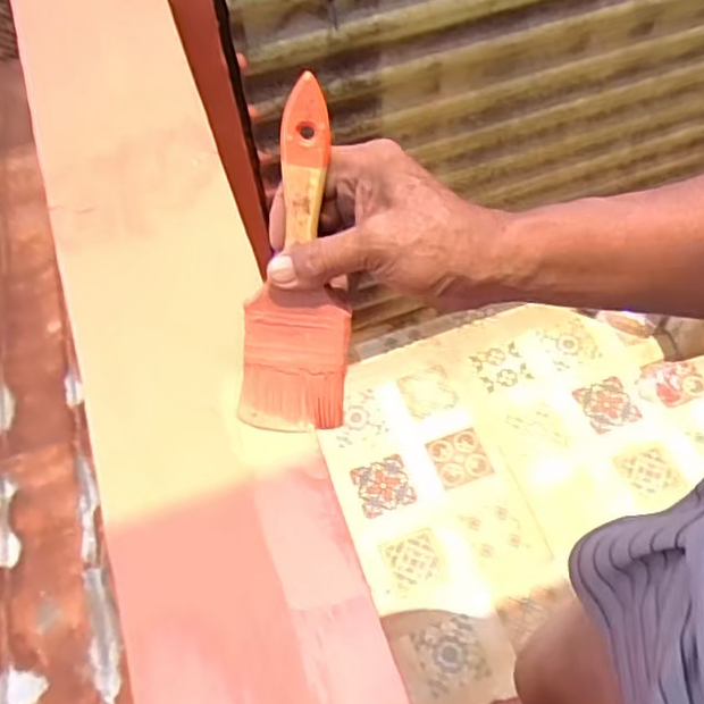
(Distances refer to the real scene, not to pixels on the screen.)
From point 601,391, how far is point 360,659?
1.24 metres

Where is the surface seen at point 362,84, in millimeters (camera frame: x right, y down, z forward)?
(15, -369, 992)

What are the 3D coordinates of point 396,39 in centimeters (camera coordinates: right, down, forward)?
(6.0, -41.7, 95.8)

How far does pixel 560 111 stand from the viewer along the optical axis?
115.9 cm

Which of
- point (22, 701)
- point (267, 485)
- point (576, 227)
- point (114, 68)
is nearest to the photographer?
point (576, 227)

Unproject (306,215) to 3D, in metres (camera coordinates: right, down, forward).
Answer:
(-0.026, -0.077, 0.406)

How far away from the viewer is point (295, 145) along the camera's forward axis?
0.39 meters

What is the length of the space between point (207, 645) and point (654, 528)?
270 mm

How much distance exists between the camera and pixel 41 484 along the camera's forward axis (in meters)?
1.83

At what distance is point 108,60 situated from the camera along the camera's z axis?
0.62 metres

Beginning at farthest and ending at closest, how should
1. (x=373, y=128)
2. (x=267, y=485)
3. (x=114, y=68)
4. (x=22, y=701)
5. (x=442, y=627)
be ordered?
(x=22, y=701) > (x=442, y=627) > (x=373, y=128) > (x=114, y=68) > (x=267, y=485)

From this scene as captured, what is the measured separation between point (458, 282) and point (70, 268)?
290 millimetres

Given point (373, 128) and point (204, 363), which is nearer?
point (204, 363)

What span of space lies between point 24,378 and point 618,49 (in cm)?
171.2

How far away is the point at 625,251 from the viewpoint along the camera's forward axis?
38.7 centimetres

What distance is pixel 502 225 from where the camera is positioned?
1.276 ft

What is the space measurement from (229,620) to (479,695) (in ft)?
3.25

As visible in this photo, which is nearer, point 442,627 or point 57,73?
point 57,73

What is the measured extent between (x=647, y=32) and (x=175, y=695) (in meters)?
1.10

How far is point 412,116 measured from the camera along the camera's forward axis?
1.06 meters

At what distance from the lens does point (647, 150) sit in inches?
51.37

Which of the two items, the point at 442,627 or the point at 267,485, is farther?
the point at 442,627

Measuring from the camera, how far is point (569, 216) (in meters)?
0.39
